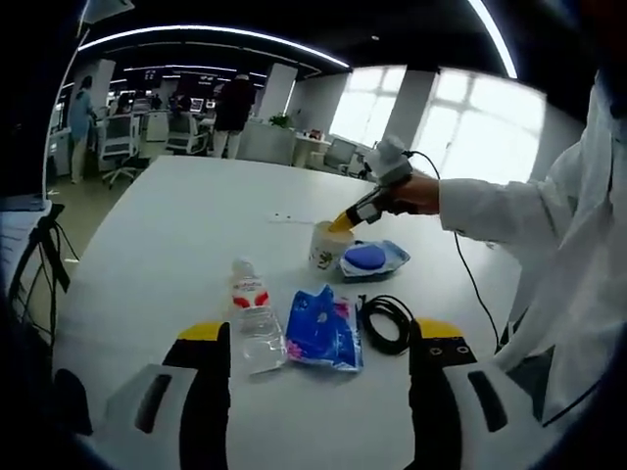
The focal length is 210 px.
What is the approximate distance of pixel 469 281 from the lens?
1.858ft

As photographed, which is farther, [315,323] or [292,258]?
[292,258]

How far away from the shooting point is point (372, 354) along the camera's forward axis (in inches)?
10.50

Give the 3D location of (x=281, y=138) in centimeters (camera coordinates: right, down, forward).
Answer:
(-32.1, -79.7, 158.9)

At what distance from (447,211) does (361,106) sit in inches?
165.05

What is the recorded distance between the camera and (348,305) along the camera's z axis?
1.082 ft

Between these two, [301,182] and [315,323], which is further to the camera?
[301,182]

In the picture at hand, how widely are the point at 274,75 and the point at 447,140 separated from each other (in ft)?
15.98

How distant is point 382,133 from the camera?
125.22 inches

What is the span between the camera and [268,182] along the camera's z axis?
767 mm

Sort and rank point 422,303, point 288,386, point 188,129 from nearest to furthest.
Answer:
point 288,386 < point 422,303 < point 188,129

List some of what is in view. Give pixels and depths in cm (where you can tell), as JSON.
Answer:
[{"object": "pale paper cup", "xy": [328, 245], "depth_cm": 33.9}, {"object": "blue-and-white wipes pack", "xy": [373, 257], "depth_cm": 47.9}, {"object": "clear plastic bottle", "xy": [253, 324]}, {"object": "coiled black cable", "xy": [387, 322]}, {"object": "blue packet", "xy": [324, 328], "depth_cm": 27.0}]

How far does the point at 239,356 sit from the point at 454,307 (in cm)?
48.7

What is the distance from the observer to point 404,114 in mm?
2642

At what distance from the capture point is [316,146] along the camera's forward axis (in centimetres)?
338.1

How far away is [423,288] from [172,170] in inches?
36.07

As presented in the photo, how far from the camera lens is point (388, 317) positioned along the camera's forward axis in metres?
0.34

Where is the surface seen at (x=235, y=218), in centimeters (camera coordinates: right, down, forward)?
(-20.7, -3.6, 47.8)
